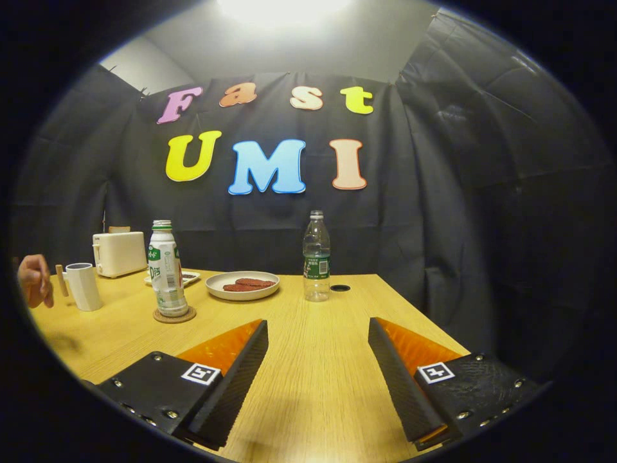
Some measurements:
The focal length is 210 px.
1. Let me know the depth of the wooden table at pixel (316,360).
approx. 22.0 centimetres
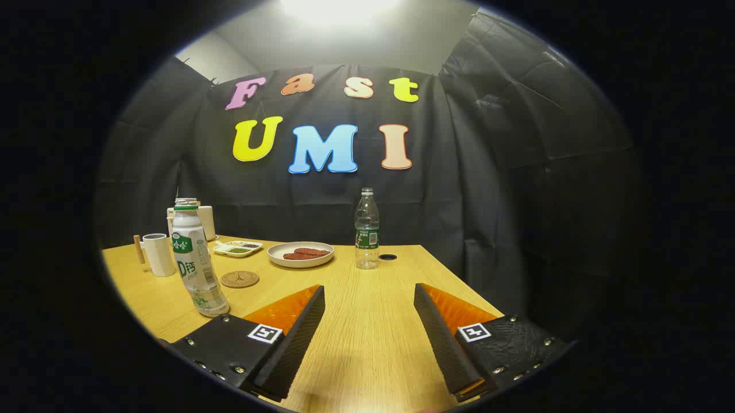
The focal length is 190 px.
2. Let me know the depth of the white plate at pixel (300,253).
approx. 52.0 centimetres
